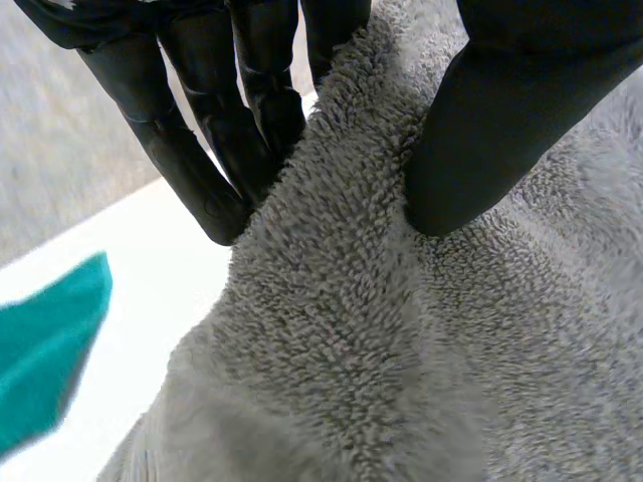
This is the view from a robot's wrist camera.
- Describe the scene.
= Black robotic fingers are gripping a fluffy grey fabric that fills much of the view. A teal item lies on a white surface at the left. Beyond the surface is a blurry, greyish-beige area that may be the floor.
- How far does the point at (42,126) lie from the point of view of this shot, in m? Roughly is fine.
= 0.52
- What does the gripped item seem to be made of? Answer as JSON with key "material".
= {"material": "fluffy fabric"}
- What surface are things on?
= They are on a plain white surface, like a tabletop.
